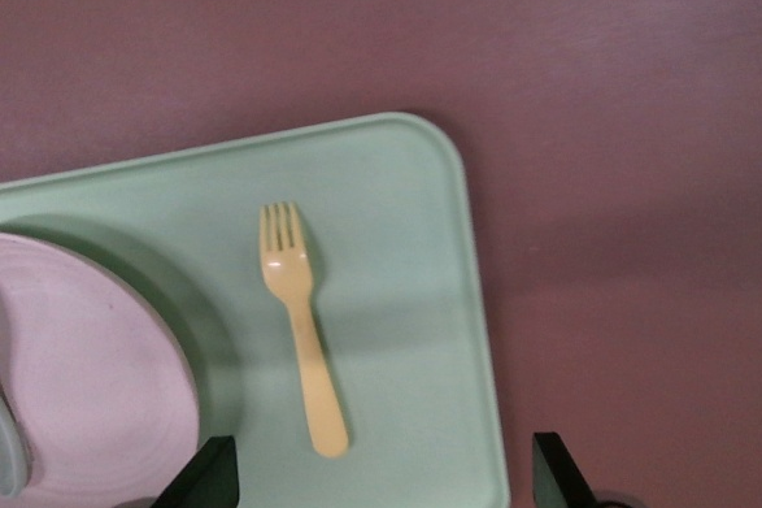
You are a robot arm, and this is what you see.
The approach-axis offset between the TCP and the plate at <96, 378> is thirteen centimetres.
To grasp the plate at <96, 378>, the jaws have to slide left.
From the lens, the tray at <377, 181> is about twenty-six centimetres away.
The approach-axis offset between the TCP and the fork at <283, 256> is eleven centimetres.
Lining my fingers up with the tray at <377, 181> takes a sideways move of one centimetre to the left.
